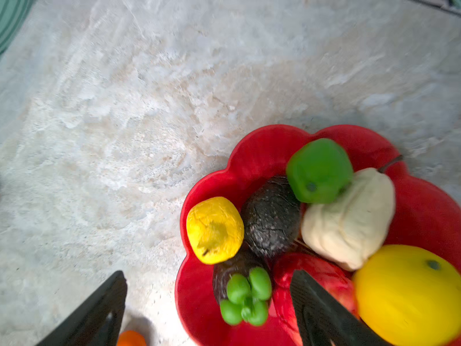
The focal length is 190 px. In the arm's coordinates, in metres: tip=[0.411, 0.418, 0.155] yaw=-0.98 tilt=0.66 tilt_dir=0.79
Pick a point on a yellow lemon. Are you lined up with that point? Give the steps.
Yellow lemon: at (214, 221)
Where the gripper would land if lowered vertically: (218, 251)
Offset right in the image: about -0.003 m
Offset up in the image: about 0.022 m
Image right, in the arm's axes = (cos(yaw), sin(yaw)) = (cos(-0.98), sin(-0.98)) = (0.557, -0.830)
Image up, in the arm's axes = (-sin(yaw), cos(yaw)) = (0.830, 0.557)
Move = offset right * image right + offset up * image up = -0.003 * (0.557, -0.830) + 0.022 * (0.830, 0.557) = (0.017, 0.015) m
Target = tip + move = (0.411, 0.418) + (0.017, 0.015) = (0.428, 0.433) m
Length of the move = sqrt(0.017^2 + 0.015^2) = 0.023 m
Lined up (within 0.02 m)? 0.023 >= 0.02, so no
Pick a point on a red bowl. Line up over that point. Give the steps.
Red bowl: at (429, 225)
Where the gripper would land if lowered vertically: (218, 251)
Offset right in the image: about 0.185 m
Offset up in the image: about 0.017 m
Image right, in the arm's axes = (cos(yaw), sin(yaw)) = (cos(-0.98), sin(-0.98)) = (0.557, -0.830)
Image up, in the arm's axes = (-sin(yaw), cos(yaw)) = (0.830, 0.557)
Move = offset right * image right + offset up * image up = 0.185 * (0.557, -0.830) + 0.017 * (0.830, 0.557) = (0.117, -0.144) m
Target = tip + move = (0.411, 0.418) + (0.117, -0.144) = (0.528, 0.274) m
Length of the move = sqrt(0.117^2 + (-0.144)^2) = 0.186 m
Lined up already (within 0.02 m)? 0.186 >= 0.02, so no
